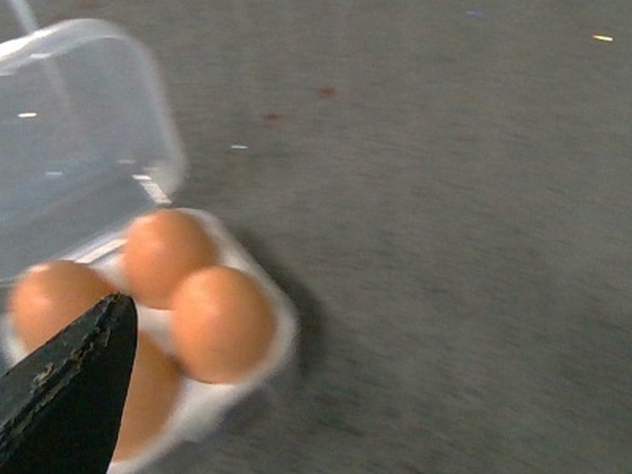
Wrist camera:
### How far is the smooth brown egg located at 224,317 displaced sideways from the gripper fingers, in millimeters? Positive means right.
-47

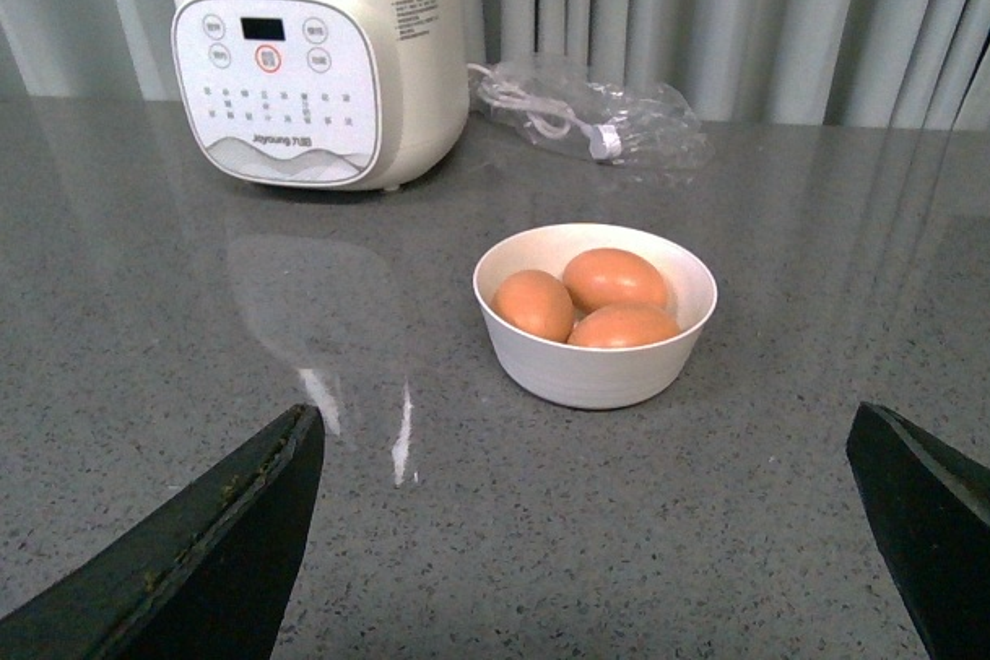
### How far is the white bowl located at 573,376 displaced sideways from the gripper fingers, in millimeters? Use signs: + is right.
14

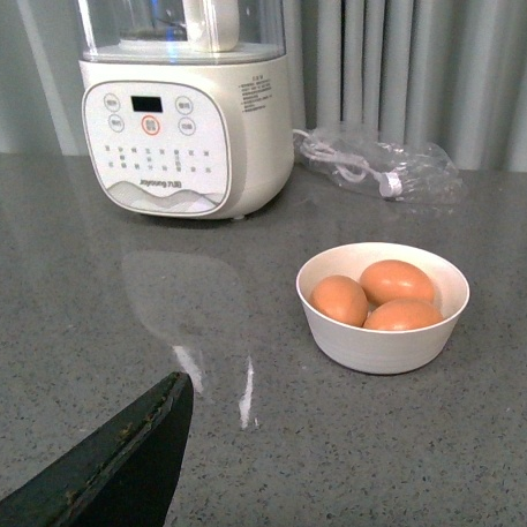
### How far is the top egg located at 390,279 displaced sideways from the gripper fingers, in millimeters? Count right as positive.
33

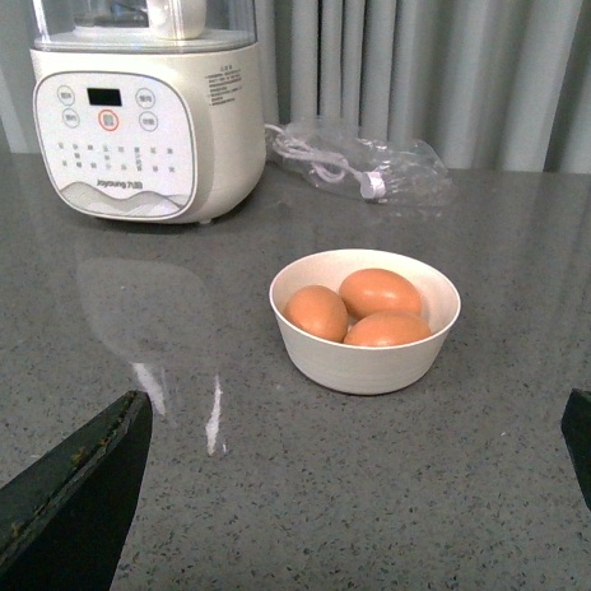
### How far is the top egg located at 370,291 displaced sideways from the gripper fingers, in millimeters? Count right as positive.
33

